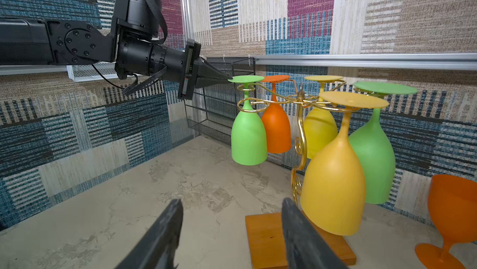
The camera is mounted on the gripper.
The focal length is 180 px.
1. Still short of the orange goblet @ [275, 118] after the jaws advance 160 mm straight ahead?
yes
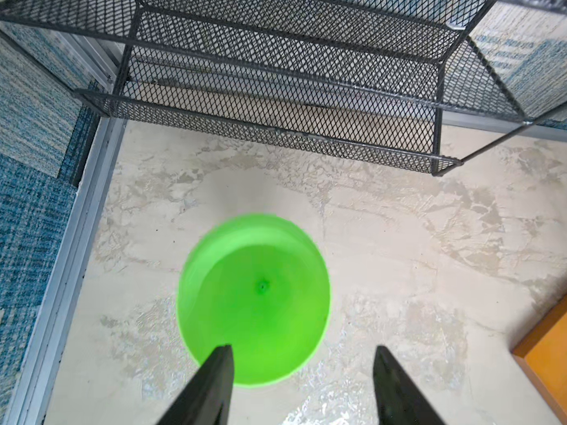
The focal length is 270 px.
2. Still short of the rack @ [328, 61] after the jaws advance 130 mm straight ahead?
yes
